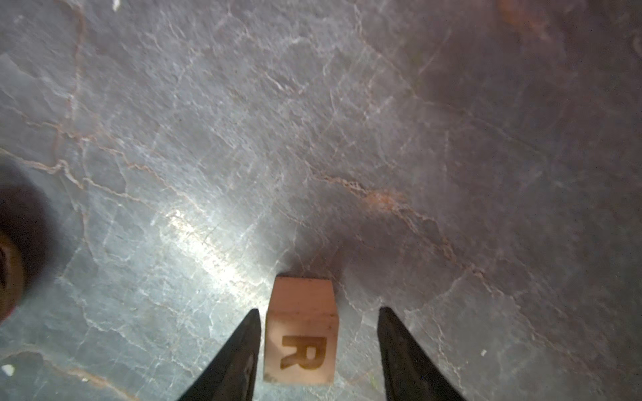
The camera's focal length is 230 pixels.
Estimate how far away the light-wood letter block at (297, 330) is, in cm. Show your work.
Physical size ≈ 2.9 cm
Edge pixels: (266, 328), (337, 333)
Size in the image = sqrt((337 - 266)^2 + (333 - 328)^2) = 71 px
Distance = focal length * physical size / size in the image = 230 * 2.9 / 71 = 9.4 cm
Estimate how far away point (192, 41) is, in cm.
9.8
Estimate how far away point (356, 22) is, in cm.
10.1
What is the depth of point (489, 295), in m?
0.127
